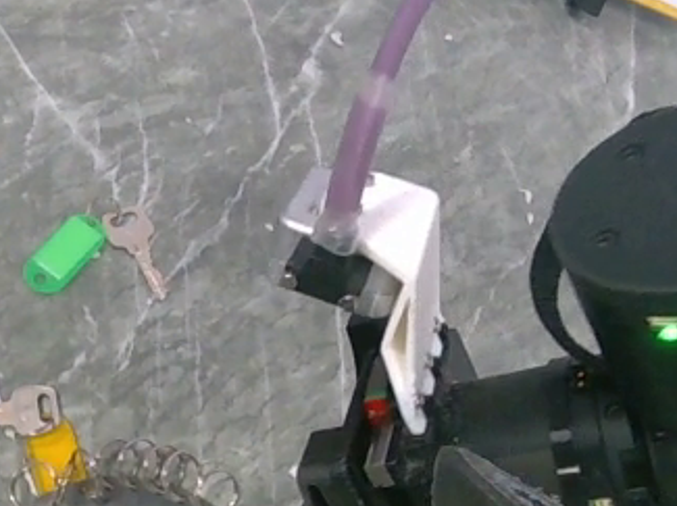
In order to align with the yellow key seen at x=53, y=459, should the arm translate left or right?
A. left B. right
A.
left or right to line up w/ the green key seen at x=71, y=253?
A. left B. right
A.
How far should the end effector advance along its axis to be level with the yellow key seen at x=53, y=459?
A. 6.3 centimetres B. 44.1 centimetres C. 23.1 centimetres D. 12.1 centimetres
D.
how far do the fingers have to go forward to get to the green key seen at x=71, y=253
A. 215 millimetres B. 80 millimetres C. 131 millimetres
A.
